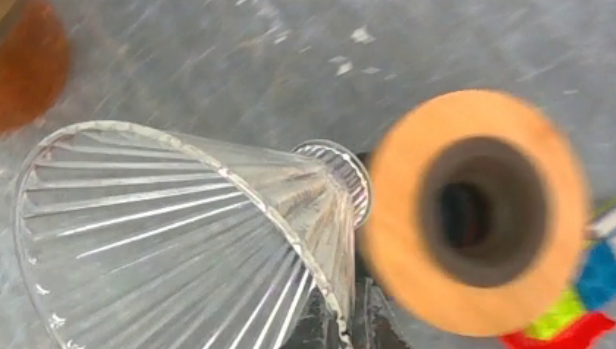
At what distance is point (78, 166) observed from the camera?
0.472ft

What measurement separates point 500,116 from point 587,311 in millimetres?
173

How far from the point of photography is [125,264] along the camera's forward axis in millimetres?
178

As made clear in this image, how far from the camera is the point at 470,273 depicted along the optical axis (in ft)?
0.807

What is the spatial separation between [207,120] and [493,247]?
18.8 centimetres

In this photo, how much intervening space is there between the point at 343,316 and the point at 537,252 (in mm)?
162

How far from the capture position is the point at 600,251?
36.2cm

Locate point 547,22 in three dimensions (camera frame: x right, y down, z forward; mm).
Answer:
(167, -105, 439)

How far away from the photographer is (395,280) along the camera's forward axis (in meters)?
0.239

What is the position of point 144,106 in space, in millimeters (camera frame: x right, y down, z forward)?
(-91, -38, 369)

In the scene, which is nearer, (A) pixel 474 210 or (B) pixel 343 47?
(A) pixel 474 210

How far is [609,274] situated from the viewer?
36.0 centimetres

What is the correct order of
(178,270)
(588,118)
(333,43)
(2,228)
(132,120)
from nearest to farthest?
1. (178,270)
2. (2,228)
3. (132,120)
4. (333,43)
5. (588,118)

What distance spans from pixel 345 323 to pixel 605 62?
0.405 m

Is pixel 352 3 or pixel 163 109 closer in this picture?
pixel 163 109

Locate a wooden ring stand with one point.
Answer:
[478,211]

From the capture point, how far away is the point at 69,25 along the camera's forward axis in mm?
365

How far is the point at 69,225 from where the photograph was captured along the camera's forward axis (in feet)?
0.544
